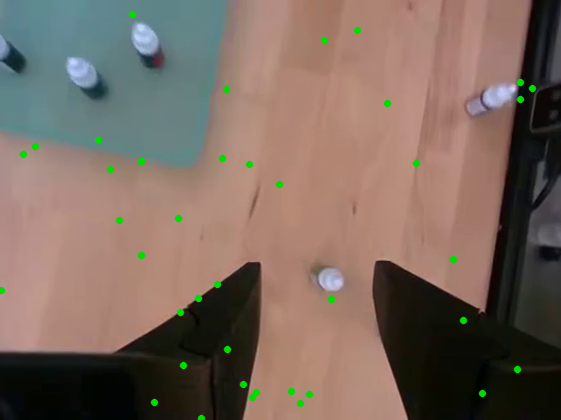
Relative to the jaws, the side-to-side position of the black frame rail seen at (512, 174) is 9 inches right.
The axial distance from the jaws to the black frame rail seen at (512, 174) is 10 inches.
